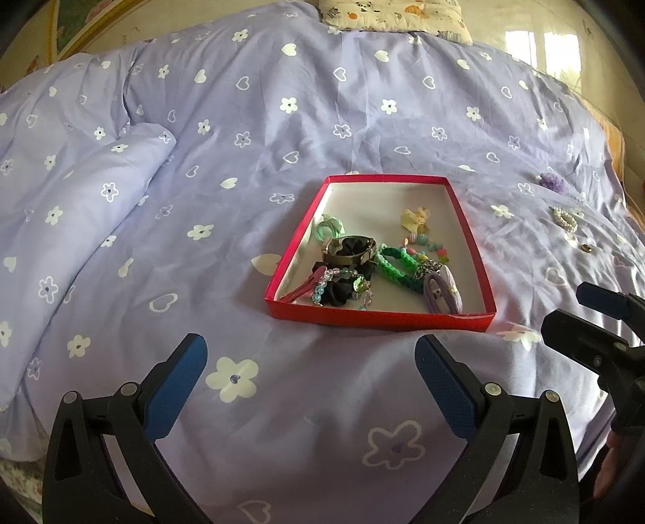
Not the pixel distance, the real one: how far is the spot at pixel x=448, y=431 from the spot at pixel x=355, y=75 (centimetres)? 65.7
Depth reading at the spot at pixel x=355, y=75 (centimetres)? 46.2
Say whether the spot at pixel x=448, y=431 is located less than 7 cm from the camera that shot this. Reply YES or NO. NO.
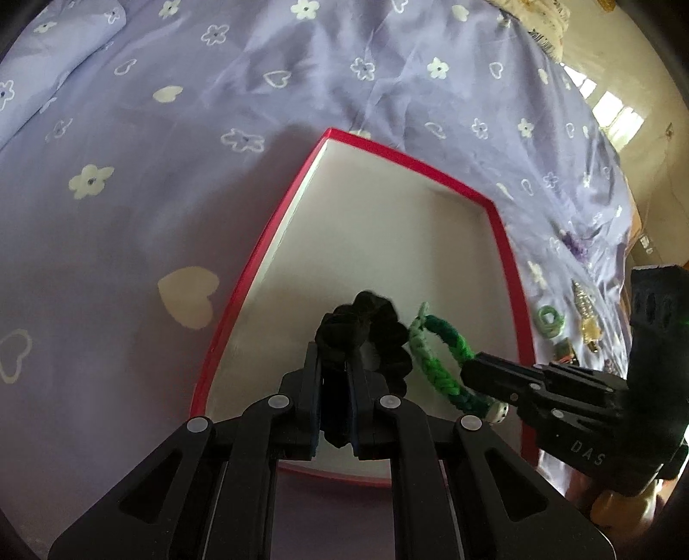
Not the pixel distance, the real one: how far is the spot at pixel x=510, y=116 from the spot at pixel x=449, y=412 (centimetres)? 56.6
Depth reading at the spot at pixel x=449, y=412 (centimetres)? 14.3
Say whether the spot at pixel x=540, y=151 is located less than 90 cm from the camera that shot this. Reply YES or NO. YES.
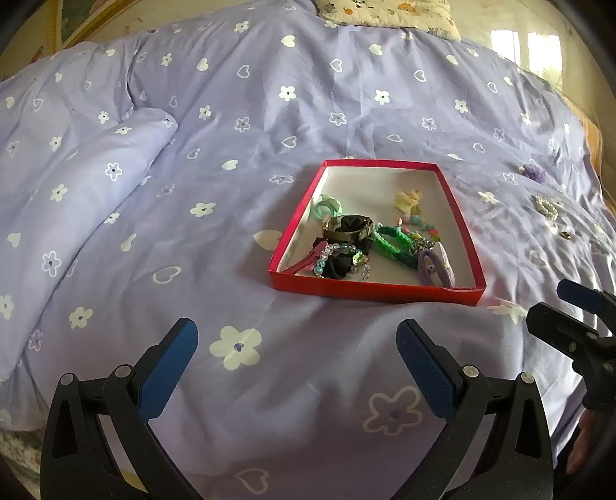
Not the pixel distance, the real one: how far is the spot at pixel x=176, y=116 from the spot at pixel x=136, y=339 (centimetres)? 64.9
Depth reading at the spot at pixel x=204, y=129 (centimetres)? 54.5
Say whether the spot at pixel x=397, y=91 is located less than 90 cm from the camera that shot this. Reply YES or NO. YES.
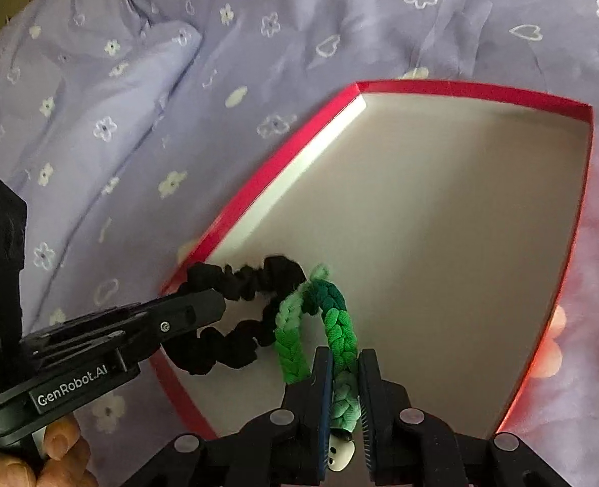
Not the pixel distance, the real one: how far is the spot at pixel x=366, y=373 from the spot at pixel x=229, y=79 (centimetres)? 48.8
Depth reading at the spot at pixel x=229, y=79 (centimetres)? 44.6
Say whether the spot at pixel x=558, y=205 is located less than 30 cm from the camera that shot this. Reply YES or NO. YES.
